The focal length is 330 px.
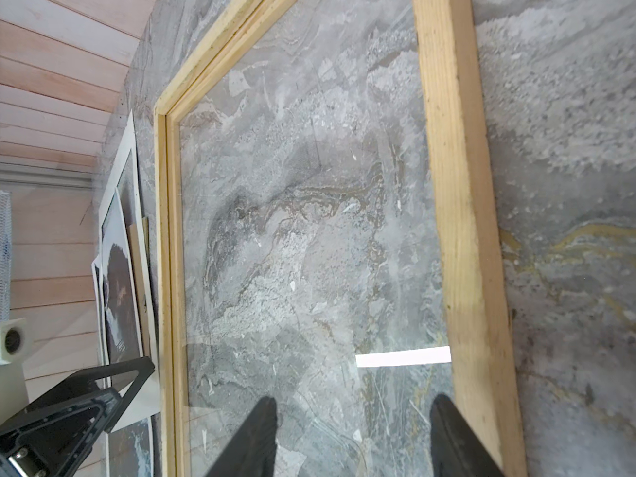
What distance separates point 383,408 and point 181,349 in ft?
0.851

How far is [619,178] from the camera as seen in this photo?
0.086 metres

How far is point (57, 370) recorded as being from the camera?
761mm

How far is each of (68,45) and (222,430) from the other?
0.531 m

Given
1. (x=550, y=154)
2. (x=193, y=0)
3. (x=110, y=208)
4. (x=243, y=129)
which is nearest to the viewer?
(x=550, y=154)

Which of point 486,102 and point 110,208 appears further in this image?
point 110,208

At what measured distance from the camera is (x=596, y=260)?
3.59 inches

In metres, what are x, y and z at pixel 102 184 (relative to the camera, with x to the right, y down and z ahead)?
(-0.428, -0.104, 0.705)

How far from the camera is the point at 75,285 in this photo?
80.8 centimetres

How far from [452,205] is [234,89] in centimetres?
22.0

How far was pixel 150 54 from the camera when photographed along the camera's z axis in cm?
44.6

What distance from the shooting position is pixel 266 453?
8.5cm

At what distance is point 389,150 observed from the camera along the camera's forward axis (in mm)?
151

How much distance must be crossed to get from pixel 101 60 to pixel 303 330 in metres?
0.544

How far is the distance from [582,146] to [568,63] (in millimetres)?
26

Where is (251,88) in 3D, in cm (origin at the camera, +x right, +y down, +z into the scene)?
(-4.9, -10.6, 24.8)

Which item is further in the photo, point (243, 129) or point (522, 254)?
point (243, 129)

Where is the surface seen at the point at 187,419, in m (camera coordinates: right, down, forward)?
(-0.126, 0.168, 0.345)

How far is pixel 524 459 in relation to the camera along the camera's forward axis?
10.7 centimetres

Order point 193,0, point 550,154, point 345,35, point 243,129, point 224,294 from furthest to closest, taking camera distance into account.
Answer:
point 193,0 > point 224,294 > point 243,129 > point 345,35 > point 550,154

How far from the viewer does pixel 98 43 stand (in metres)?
0.492

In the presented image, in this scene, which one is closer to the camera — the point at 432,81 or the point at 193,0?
the point at 432,81

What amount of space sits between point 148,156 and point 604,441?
502mm
